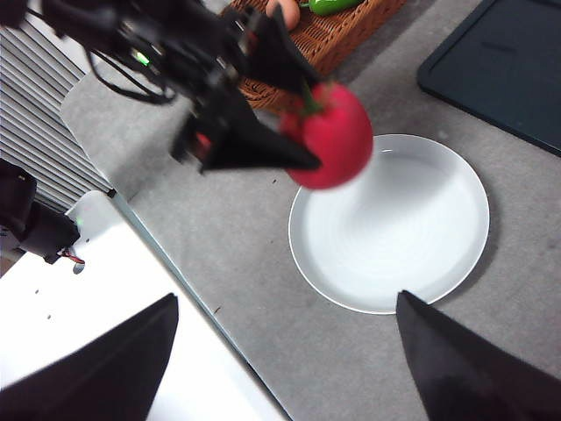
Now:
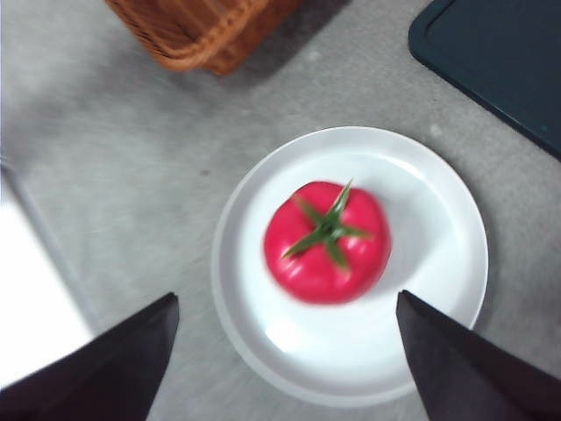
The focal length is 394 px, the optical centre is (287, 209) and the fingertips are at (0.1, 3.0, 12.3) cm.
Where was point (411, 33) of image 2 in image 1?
[418, 75]
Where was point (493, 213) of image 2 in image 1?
[490, 183]
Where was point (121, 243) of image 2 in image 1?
[215, 236]
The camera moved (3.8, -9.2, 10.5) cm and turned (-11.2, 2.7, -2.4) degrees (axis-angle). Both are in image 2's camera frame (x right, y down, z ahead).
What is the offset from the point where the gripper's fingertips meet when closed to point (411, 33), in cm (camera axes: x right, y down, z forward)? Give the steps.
Match in image 1: (418, 75)
Lens distortion: small
Corrected for the turn = (418, 75) rotated by (11.2, -2.7, 2.4) degrees = (416, -9)
Shift in y = -9 - 33 = -42 px
Pixels from centre = -9 - 209 = -218 px
Depth = (focal length × move down - pixels from centre × move ahead) / shift = (394 × (-9.2) - (-218) × 10.5) / (-42) = (-3624.8 - (-2289)) / (-42) = -1335.8 / (-42) = 31.8 cm
Right of the camera ≈ 9.9 cm
Down from the camera ≈ -14.0 cm
From the fingertips = (right, down, depth) - fingertips = (9.9, -14.0, 31.8) - (0.1, 3.0, 12.3) = (9.8, -17.0, 19.5) cm
Between the fingers? no
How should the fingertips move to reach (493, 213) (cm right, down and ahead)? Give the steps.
Match in image 1: (490, 183)
Lens distortion: small
Corrected for the turn = (490, 183) rotated by (11.2, -2.7, 2.4) degrees = (475, 114)
Shift in y = 114 - 213 = -99 px
Pixels from centre = 114 - 209 = -95 px
Depth = (focal length × move down - pixels from centre × move ahead) / shift = (394 × (-9.2) - (-95) × 10.5) / (-99) = (-3624.8 - (-997.5)) / (-99) = -2627.3 / (-99) = 26.5 cm
Right of the camera ≈ 13.7 cm
Down from the camera ≈ 0.3 cm
From the fingertips = (right, down, depth) - fingertips = (13.7, 0.3, 26.5) - (0.1, 3.0, 12.3) = (13.6, -2.7, 14.2) cm
Between the fingers? no
